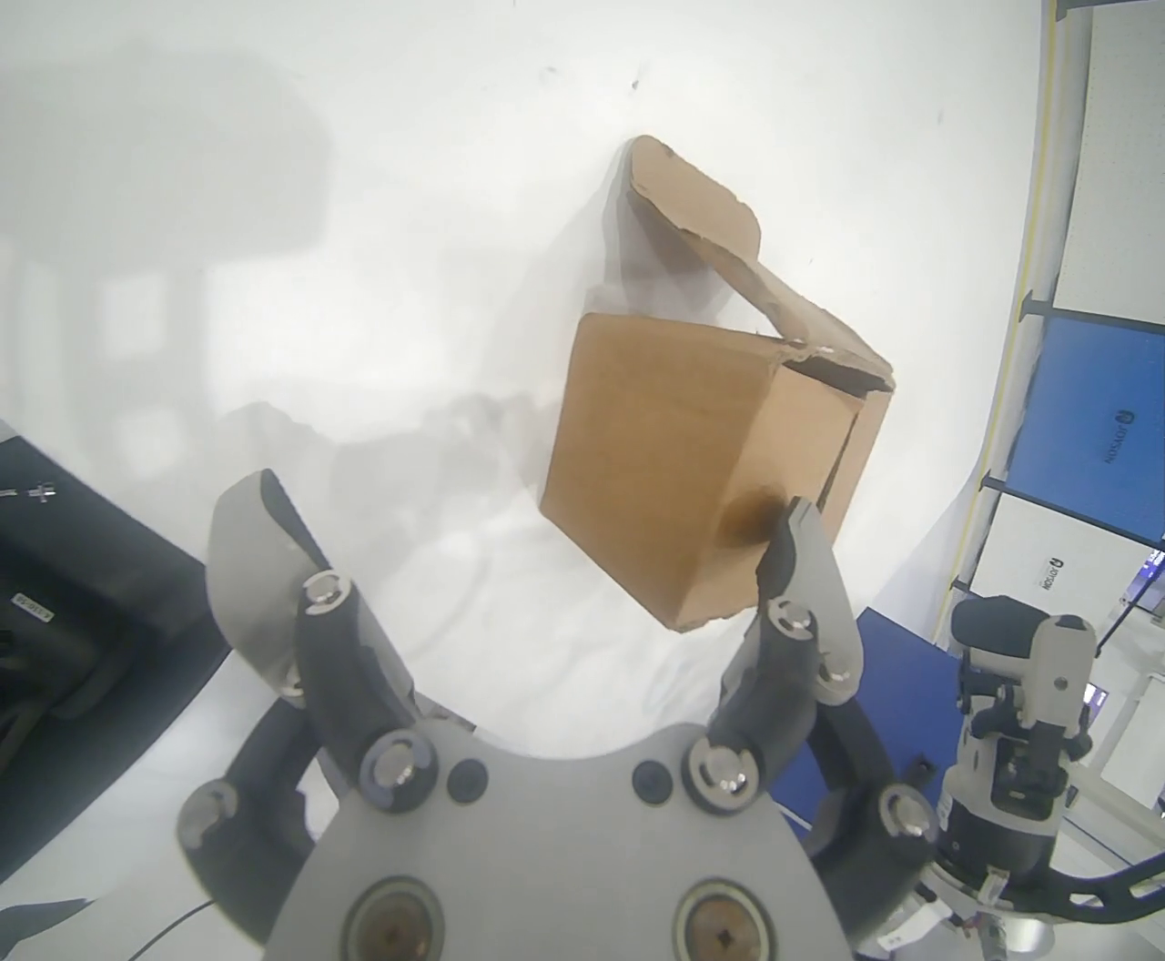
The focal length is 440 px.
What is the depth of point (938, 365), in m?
0.363
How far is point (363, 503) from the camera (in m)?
0.146
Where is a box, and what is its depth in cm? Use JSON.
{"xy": [689, 431], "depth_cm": 12.9}
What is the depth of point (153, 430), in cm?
10.8
